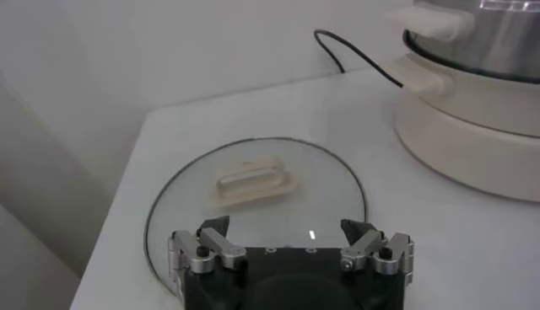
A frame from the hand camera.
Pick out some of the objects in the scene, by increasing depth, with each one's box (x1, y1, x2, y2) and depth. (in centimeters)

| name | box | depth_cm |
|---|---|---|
| white electric cooking pot | [384, 1, 540, 201] | 29.6 |
| glass lid | [144, 137, 367, 291] | 33.1 |
| black power cord | [314, 29, 402, 88] | 52.8 |

